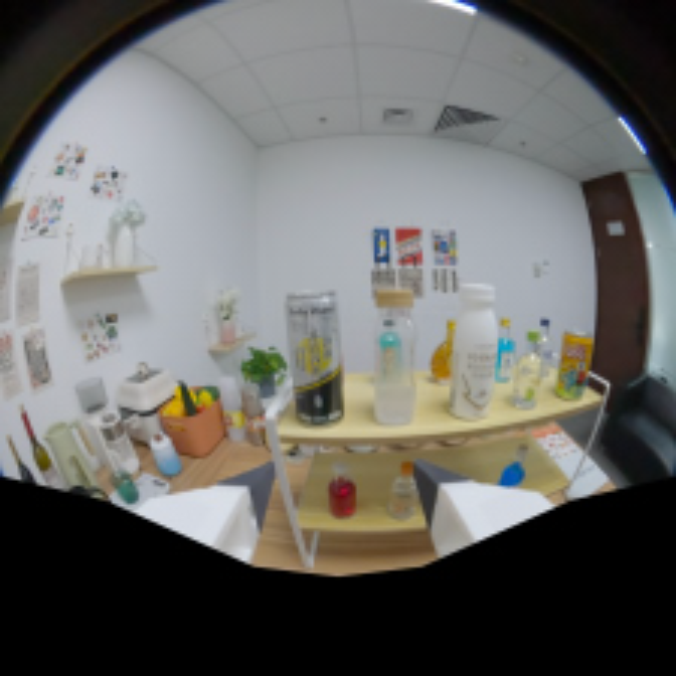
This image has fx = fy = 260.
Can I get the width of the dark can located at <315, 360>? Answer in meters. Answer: Just about 0.049 meters.
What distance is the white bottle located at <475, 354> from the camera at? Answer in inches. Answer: Approximately 9.7 inches.
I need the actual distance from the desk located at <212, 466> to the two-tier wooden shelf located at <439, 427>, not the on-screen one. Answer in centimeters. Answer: 67.4 centimeters or so.
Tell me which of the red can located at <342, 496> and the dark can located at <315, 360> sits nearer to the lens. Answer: The dark can is nearer the lens.
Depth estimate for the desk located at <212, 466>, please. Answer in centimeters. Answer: 64.7 centimeters, roughly.
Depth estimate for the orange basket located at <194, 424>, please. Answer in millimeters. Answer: About 643 millimeters.
